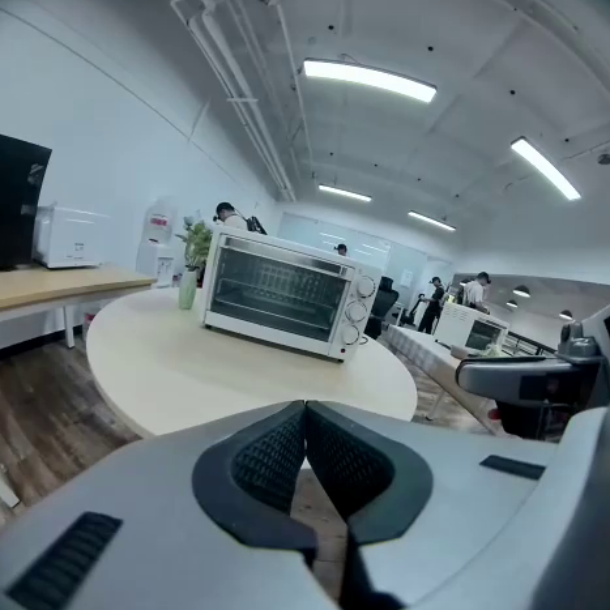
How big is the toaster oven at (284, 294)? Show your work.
Actual size: about 43.4 cm
Endpoints: (205, 273), (367, 316)
Size in pixels = sqrt((367 - 205)^2 + (316 - 273)^2) = 168 px
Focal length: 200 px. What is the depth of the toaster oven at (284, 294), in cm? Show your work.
Depth = focal length * actual size / size in pixels = 200 * 43.4 / 168 = 51.7 cm
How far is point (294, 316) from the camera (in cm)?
51.9
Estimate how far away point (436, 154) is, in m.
3.32
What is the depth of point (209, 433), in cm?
7.0
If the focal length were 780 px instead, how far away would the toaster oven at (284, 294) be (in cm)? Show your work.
Depth = focal length * actual size / size in pixels = 780 * 43.4 / 168 = 201.5 cm
